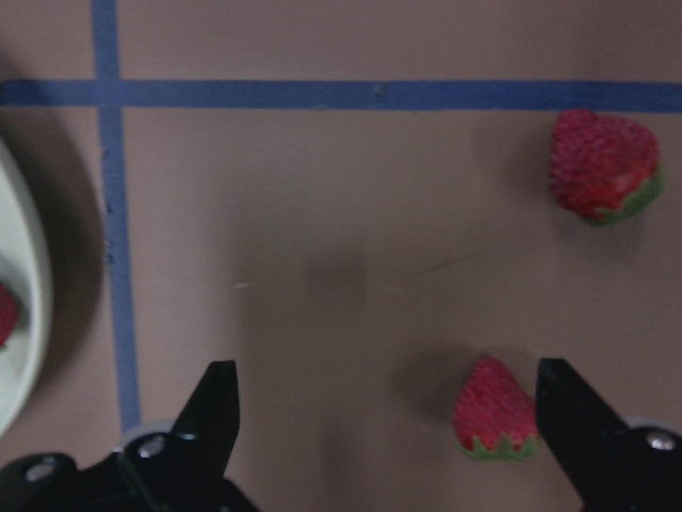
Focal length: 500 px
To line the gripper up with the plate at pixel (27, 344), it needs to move 138 mm to the left.
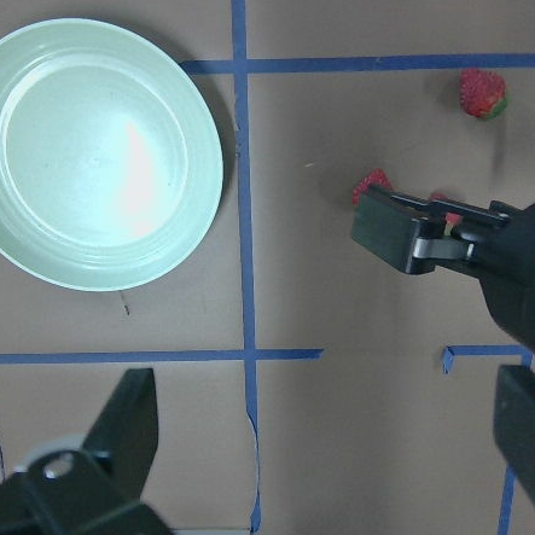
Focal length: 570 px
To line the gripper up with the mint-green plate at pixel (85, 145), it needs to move 166 mm to the left.
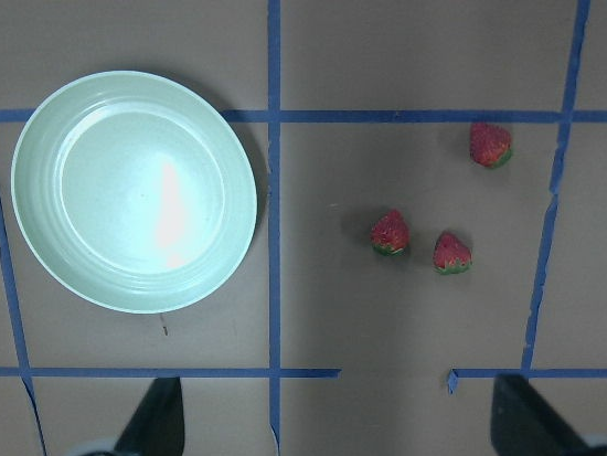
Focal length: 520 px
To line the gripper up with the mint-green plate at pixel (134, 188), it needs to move 156 mm to the left.
